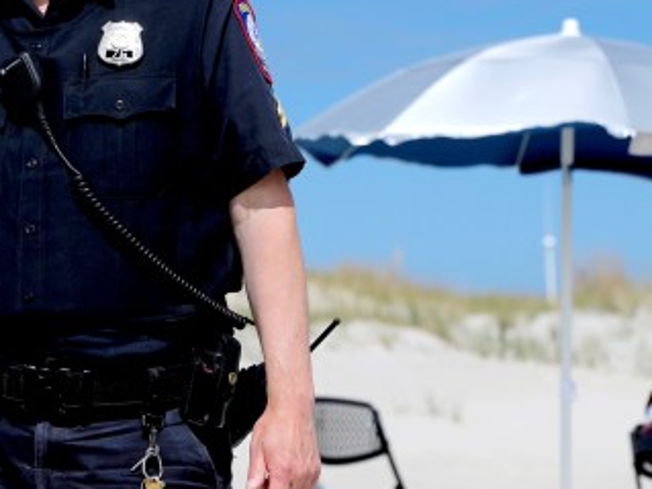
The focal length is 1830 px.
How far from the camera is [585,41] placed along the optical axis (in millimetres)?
7403

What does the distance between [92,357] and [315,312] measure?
695 inches

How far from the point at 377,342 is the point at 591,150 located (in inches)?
410

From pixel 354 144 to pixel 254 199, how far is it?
4.13 metres

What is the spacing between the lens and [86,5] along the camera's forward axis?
3.19 meters

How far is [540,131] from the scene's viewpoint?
8.74 metres

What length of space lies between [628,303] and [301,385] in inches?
846

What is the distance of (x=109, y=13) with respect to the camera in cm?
316

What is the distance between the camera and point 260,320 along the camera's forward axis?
2998mm

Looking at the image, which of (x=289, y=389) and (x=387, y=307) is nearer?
(x=289, y=389)

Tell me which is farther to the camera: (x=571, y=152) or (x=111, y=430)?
(x=571, y=152)

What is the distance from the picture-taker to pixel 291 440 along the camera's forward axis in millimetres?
2920

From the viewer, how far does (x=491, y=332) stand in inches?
897

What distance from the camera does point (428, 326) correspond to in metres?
20.5

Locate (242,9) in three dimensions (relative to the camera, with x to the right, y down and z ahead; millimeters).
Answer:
(-146, -409, 3198)

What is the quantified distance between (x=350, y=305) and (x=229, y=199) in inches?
709

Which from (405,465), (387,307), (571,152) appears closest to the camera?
(571,152)

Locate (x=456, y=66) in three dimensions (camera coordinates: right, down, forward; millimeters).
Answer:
(522, -709, 7310)

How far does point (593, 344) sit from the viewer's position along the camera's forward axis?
2223 centimetres

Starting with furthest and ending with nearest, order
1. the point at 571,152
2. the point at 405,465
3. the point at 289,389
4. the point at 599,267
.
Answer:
the point at 599,267 → the point at 405,465 → the point at 571,152 → the point at 289,389

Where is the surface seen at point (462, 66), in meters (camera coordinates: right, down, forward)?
(0.54, -0.71, 7.27)

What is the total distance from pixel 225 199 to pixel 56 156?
0.96ft

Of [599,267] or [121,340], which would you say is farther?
[599,267]
